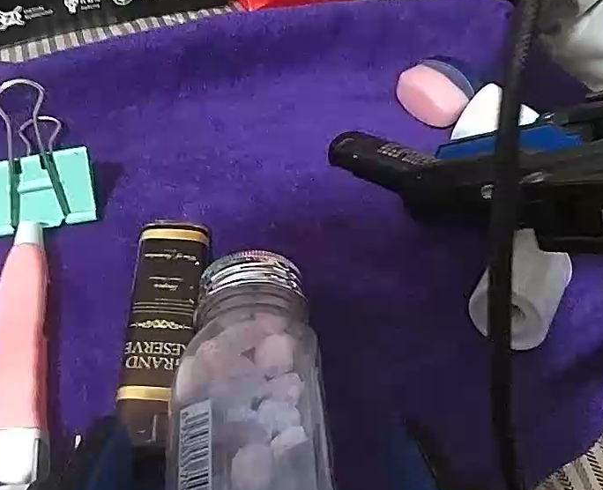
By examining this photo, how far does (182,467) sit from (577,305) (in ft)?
0.533

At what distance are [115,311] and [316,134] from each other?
0.115 metres

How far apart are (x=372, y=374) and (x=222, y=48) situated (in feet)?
0.491

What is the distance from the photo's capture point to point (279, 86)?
0.241 m

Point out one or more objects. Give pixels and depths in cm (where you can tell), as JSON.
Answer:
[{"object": "purple towel", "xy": [269, 101], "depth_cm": 23.7}, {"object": "clear bottle", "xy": [251, 410]}, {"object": "mint binder clip", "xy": [35, 198], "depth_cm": 17.0}, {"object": "pink pen", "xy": [22, 357], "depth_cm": 13.6}, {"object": "dark labelled tube", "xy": [163, 330], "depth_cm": 15.1}]

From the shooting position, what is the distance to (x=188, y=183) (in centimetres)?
20.1

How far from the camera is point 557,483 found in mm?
153

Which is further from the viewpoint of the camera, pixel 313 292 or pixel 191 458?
pixel 313 292

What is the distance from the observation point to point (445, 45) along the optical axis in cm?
27.9

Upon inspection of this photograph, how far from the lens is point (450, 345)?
0.175 m

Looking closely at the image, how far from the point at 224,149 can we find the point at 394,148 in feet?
0.222

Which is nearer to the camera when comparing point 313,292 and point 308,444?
point 308,444

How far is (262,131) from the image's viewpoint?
8.85 inches

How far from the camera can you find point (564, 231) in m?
0.121

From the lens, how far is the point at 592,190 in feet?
0.365

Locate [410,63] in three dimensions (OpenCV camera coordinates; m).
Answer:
(0.058, -0.096, 0.272)

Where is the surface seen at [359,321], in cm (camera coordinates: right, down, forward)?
(1.9, 2.5, 17.5)

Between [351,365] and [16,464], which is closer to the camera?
[16,464]
